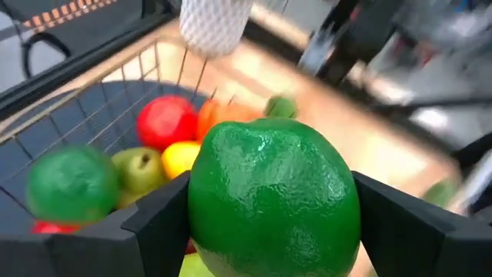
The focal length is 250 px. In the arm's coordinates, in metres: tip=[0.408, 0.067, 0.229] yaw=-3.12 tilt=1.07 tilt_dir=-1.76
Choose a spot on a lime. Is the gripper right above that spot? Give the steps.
Lime: at (273, 196)
Spot straight below the gripper: (271, 184)
Gap right in the image: about -0.013 m
Gap up in the image: about -0.021 m
Image right, in the arm's axes = (cos(yaw), sin(yaw)) = (cos(-3.12), sin(-3.12)) = (-1.000, -0.022)
Image up, in the arm's axes = (-sin(yaw), cos(yaw)) = (0.022, -1.000)
Move = gap right * image right + gap up * image up = -0.013 * (-1.000, -0.022) + (-0.021) * (0.022, -1.000) = (0.013, 0.021) m
New position = tip + move = (0.408, 0.067) + (0.013, 0.021) = (0.421, 0.088) m
Length of the move = sqrt(0.013^2 + 0.021^2) = 0.025 m
Lined up (within 0.02 m)? 0.025 >= 0.02, so no
